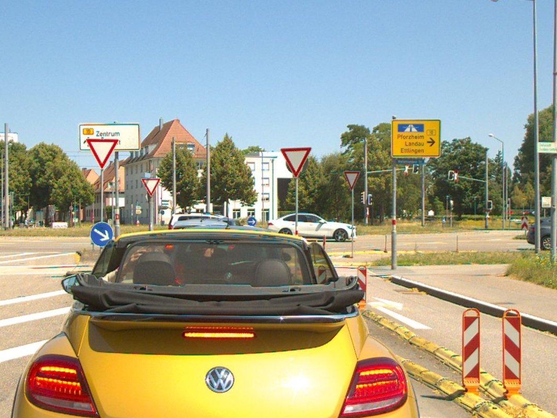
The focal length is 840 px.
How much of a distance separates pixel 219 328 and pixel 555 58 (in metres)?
19.8

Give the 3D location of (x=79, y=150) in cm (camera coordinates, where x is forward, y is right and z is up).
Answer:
(2447, -587, 165)

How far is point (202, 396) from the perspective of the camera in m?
3.24

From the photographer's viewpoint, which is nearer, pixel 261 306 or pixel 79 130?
pixel 261 306

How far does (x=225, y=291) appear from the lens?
3759mm

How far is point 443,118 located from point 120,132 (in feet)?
32.2

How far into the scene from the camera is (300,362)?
3375 millimetres

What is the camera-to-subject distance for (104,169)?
69.3ft

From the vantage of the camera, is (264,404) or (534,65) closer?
(264,404)

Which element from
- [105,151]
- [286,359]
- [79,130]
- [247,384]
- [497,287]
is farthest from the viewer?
[79,130]

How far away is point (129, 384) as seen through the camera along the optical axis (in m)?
3.23

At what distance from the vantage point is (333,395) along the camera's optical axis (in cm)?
329

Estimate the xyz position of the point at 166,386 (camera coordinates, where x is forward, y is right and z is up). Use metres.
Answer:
(3.22, -0.43, -0.65)

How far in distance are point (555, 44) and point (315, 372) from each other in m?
19.8

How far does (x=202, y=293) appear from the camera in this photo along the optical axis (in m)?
3.79

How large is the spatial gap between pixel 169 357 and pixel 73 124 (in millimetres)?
22373

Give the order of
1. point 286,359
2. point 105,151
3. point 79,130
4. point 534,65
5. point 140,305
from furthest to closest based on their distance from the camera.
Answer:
point 534,65 → point 79,130 → point 105,151 → point 140,305 → point 286,359

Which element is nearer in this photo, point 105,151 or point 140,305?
point 140,305

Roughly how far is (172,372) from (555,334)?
9.73 metres

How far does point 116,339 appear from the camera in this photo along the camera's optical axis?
3443 millimetres

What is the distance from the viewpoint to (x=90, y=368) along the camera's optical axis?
10.9ft

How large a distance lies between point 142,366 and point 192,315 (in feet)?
1.10

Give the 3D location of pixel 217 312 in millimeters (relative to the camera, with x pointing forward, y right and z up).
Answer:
(3574, -258, -417)
